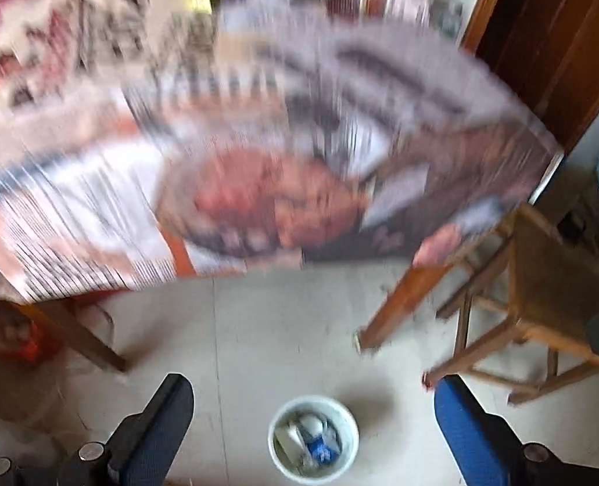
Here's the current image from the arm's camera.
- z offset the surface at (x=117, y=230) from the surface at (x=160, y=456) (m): 0.237
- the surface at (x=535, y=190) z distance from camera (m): 0.346
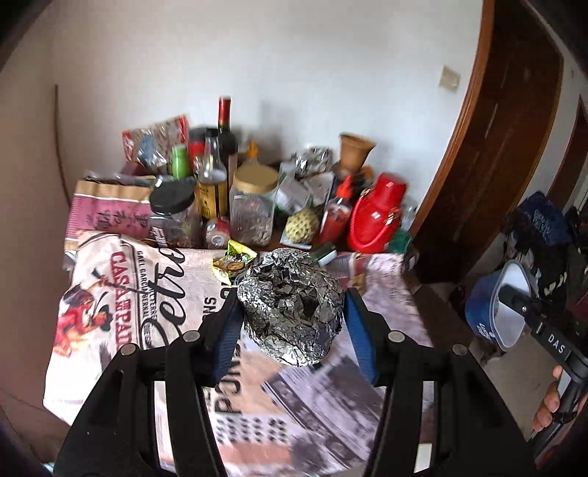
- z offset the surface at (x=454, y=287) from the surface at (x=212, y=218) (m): 0.885
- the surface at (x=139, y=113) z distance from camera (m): 0.485
